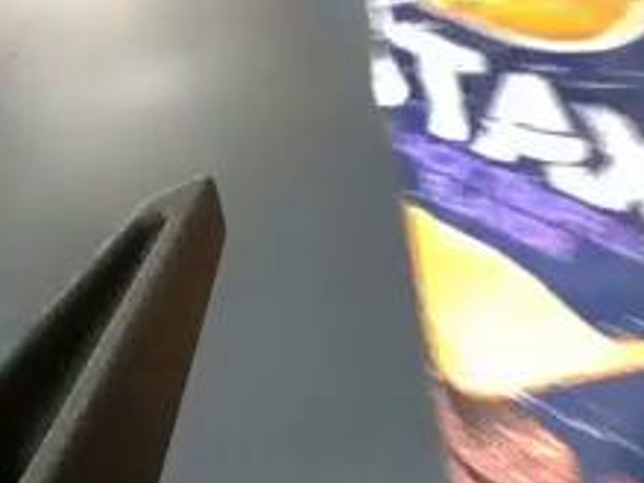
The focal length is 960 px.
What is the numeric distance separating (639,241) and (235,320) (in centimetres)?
18.1

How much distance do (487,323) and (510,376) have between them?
10 millimetres

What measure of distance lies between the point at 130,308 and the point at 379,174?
21.2cm

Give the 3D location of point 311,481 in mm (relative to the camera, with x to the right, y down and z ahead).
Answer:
(-2, 58, 238)

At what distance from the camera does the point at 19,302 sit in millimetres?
295

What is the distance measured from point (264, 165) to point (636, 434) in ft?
0.663

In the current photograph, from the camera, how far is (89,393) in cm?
9.2

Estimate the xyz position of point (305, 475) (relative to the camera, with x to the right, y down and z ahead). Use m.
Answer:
(-0.003, 0.056, 0.239)

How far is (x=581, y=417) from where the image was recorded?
13.6cm

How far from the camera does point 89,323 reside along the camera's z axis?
0.103 m

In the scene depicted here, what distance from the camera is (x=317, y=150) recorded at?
321mm

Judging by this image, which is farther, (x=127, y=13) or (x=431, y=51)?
(x=127, y=13)

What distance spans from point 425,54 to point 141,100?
0.256 m

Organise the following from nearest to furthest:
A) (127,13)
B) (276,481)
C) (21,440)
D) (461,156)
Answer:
(21,440), (461,156), (276,481), (127,13)

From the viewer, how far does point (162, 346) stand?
0.358ft

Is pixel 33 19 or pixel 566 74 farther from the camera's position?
pixel 33 19

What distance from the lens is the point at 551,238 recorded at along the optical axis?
114 millimetres

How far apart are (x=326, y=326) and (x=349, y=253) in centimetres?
2.7

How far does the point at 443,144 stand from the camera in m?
0.115

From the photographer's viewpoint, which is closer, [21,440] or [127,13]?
[21,440]

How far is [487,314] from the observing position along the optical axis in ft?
0.433

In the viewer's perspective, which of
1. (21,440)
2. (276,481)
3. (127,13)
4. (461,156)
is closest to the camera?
(21,440)

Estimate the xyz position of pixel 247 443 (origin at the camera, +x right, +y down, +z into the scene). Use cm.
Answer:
(-1.7, 5.0, 24.9)
